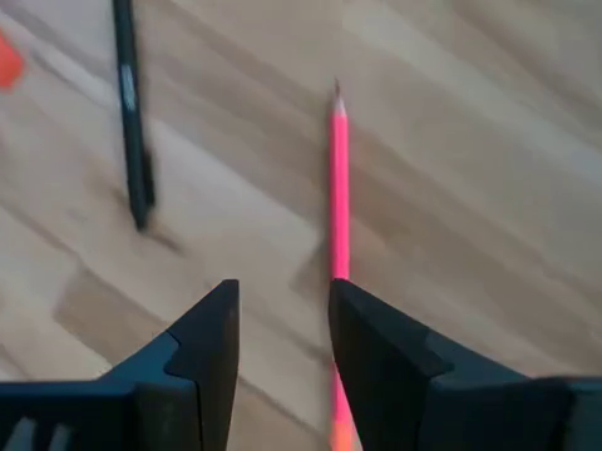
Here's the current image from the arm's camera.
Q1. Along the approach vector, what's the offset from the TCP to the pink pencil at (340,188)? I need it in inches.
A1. 3.8

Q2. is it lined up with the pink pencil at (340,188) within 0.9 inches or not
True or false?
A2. false

